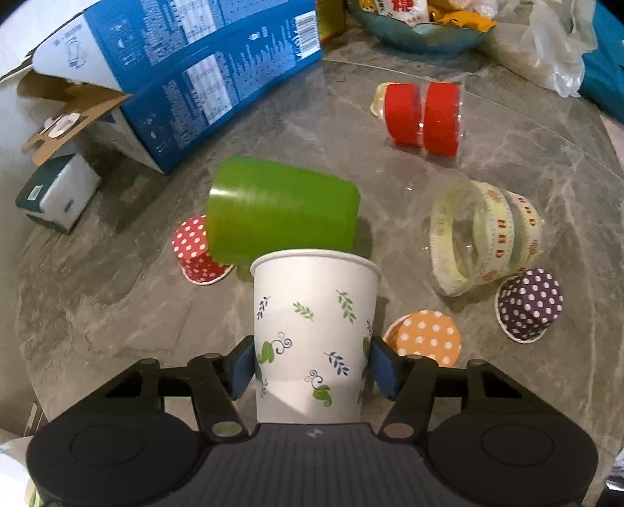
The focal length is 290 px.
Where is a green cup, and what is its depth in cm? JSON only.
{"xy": [280, 214], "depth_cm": 15.5}
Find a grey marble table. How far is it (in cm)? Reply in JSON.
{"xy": [117, 312], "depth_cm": 21.1}
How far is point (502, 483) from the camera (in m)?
0.035
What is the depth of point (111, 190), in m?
0.287
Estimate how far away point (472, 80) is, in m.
0.302
